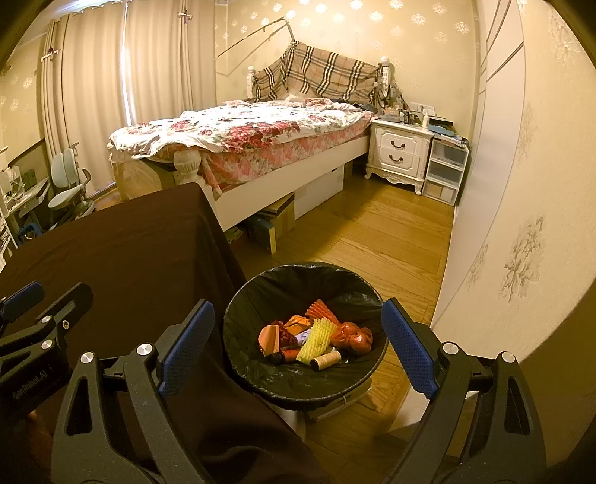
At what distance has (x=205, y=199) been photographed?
479 millimetres

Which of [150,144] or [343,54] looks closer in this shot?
[150,144]

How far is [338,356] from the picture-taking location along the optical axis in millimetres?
341

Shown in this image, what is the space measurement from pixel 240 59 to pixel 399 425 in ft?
12.710

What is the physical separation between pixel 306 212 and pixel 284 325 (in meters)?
1.106

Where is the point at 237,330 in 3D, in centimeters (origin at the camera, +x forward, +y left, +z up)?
(35.2, 10.2, -14.9)

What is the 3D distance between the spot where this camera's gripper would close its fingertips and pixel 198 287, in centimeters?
17.4

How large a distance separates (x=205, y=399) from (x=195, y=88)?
11.392ft

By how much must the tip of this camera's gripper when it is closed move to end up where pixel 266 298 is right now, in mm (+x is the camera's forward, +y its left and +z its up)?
(297, 64, -74)

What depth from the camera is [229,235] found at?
3.678ft

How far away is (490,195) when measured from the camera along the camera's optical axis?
1.740ft

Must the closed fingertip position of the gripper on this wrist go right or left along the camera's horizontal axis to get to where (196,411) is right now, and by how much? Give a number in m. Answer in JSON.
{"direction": "left", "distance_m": 0.083}

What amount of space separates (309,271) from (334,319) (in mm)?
106

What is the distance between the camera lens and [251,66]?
2393 millimetres

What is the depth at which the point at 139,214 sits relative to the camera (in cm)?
37.8

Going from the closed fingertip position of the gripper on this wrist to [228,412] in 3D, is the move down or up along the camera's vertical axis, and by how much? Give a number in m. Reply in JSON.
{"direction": "down", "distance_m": 0.116}

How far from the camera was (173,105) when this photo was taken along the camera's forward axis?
2.305 metres

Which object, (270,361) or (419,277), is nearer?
(270,361)

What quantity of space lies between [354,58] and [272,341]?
248.0cm

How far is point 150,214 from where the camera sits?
37.2 cm

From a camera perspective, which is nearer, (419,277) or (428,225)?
(419,277)

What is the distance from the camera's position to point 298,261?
1.135 m

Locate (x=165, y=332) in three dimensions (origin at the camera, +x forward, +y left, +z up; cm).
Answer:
(7.7, 5.5, -3.8)

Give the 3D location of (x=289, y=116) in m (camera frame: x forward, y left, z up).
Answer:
(1.118, 0.051, 0.678)

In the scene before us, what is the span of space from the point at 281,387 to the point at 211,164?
0.698m

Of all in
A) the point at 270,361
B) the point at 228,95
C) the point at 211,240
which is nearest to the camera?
the point at 270,361

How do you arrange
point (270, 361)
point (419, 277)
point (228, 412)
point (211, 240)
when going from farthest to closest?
point (419, 277) > point (211, 240) > point (270, 361) > point (228, 412)
